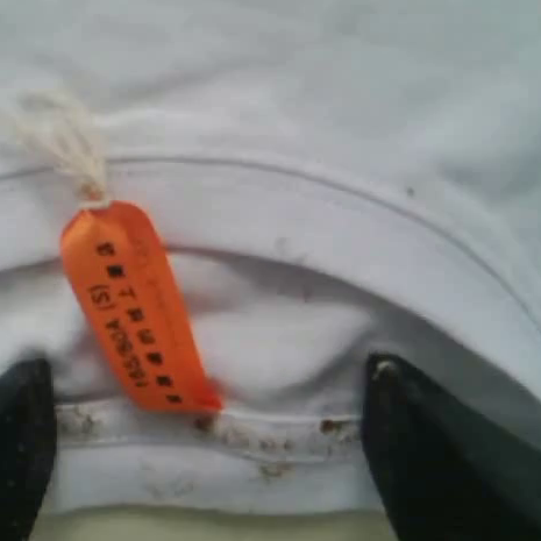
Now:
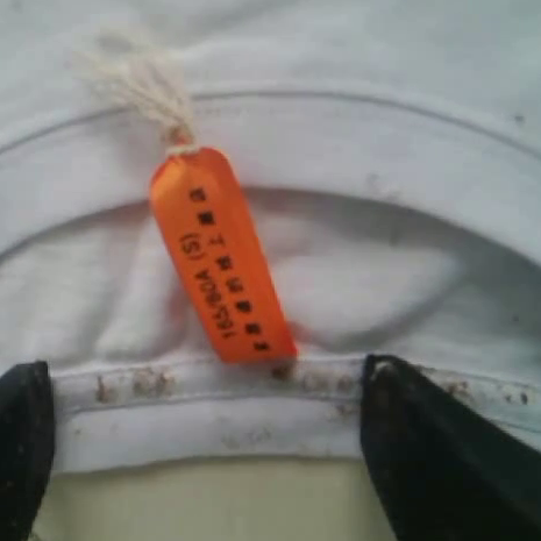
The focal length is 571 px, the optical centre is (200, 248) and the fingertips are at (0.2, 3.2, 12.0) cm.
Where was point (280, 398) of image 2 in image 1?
[204, 451]
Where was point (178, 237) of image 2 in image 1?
[87, 288]
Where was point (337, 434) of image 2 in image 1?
[261, 494]
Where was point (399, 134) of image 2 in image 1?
[304, 201]
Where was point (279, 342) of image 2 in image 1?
[195, 395]
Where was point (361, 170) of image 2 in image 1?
[271, 233]
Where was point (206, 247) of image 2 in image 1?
[116, 298]
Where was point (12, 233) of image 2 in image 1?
out of view
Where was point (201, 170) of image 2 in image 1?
[110, 225]
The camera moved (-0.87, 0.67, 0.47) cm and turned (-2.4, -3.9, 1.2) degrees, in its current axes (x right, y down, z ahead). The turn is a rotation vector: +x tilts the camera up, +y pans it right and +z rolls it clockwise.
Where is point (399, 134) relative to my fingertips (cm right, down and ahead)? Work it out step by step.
Same point in image 1: (304, 201)
Lens distortion: small
Without the rotation = (304, 201) rotated by (2.4, 3.9, -1.2) degrees = (344, 173)
Disparity in x = 344 - 399 = -55 px
Pixels from centre = 344 - 200 = 144 px
Depth = (focal length * move right - pixels from centre * move ahead) / disparity = (571 * (-0.87) - 144 * 0.47) / (-55) = (-496.77 - 67.68) / (-55) = -564.45 / (-55) = 10.3 cm
Right of the camera = (x - centre x) * depth / focal length = (399 - 200) * 10.3 / 571 = 3.6 cm
Down from the camera = (y - centre y) * depth / focal length = (134 - 248) * 10.3 / 571 = -2.1 cm
Offset = (right, down, depth) - fingertips = (3.6, -2.1, 10.3) - (0.2, 3.2, 12.0) = (3.4, -5.3, -1.7) cm
Would closing now pinch that exact spot? no
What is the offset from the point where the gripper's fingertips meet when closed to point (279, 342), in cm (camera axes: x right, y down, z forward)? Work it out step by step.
Same point in image 1: (195, 395)
Lens distortion: small
Without the rotation = (195, 395) rotated by (2.4, 3.9, -1.2) degrees = (237, 370)
Disparity in x = 237 - 279 = -42 px
Pixels from centre = 237 - 200 = 37 px
Depth = (focal length * move right - pixels from centre * move ahead) / disparity = (571 * (-0.87) - 37 * 0.47) / (-42) = (-496.77 - 17.39) / (-42) = -514.16 / (-42) = 12.2 cm
Right of the camera = (x - centre x) * depth / focal length = (279 - 200) * 12.2 / 571 = 1.7 cm
Down from the camera = (y - centre y) * depth / focal length = (342 - 248) * 12.2 / 571 = 2.0 cm
Offset = (right, down, depth) - fingertips = (1.7, 2.0, 12.2) - (0.2, 3.2, 12.0) = (1.5, -1.2, 0.2) cm
Would closing now pinch that exact spot? maybe
